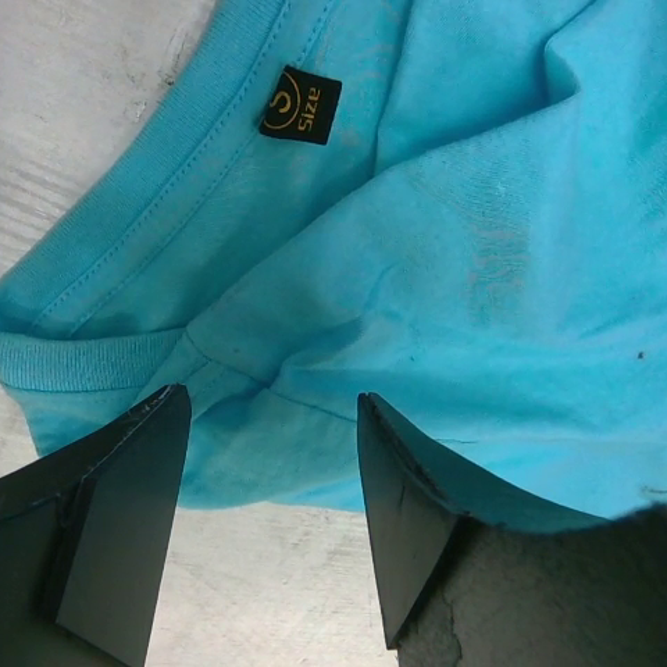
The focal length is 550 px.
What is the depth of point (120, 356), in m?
0.15
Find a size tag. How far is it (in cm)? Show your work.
Position in the image: (299, 114)
Edges: (271, 99), (333, 117)
Span in pixels = sqrt((333 - 271)^2 + (117 - 99)^2) = 65 px
True span ≈ 1.6 cm
Distance from the camera = focal length * true span / span in pixels = 550 * 1.6 / 65 = 13.5 cm
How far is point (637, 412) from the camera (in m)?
0.21
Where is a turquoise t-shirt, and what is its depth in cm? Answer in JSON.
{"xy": [500, 253], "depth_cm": 15.3}
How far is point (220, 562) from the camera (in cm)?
22.6
